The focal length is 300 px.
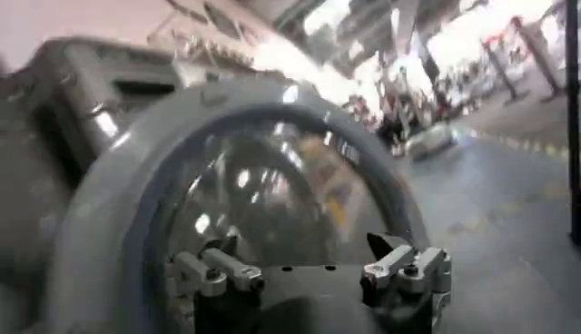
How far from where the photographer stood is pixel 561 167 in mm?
1578

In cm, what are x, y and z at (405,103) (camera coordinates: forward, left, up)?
(401.5, -153.1, 91.1)

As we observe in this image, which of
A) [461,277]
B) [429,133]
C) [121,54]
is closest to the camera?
[121,54]

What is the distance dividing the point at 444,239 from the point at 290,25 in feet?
16.47

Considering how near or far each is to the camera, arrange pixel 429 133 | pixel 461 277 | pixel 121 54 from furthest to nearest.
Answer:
pixel 429 133
pixel 461 277
pixel 121 54

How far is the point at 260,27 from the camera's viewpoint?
452.2cm

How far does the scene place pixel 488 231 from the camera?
4.499ft

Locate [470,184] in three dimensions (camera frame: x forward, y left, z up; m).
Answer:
(2.056, -1.238, -0.095)

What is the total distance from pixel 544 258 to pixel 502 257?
5.88 inches

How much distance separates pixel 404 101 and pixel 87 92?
409.1 centimetres

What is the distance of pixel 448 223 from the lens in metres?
1.69

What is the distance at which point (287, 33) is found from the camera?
5.62 metres

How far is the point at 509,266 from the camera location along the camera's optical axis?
1.07m

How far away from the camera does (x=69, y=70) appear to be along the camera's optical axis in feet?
1.43

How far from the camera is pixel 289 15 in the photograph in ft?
16.75

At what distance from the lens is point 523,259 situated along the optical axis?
1067 millimetres

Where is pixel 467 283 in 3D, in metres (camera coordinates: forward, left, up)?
(1.114, -0.662, -0.422)

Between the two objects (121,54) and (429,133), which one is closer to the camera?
(121,54)

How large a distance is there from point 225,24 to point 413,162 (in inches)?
118.40

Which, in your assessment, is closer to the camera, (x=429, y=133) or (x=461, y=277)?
(x=461, y=277)

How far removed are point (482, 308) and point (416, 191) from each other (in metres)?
1.87

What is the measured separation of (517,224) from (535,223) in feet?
0.24
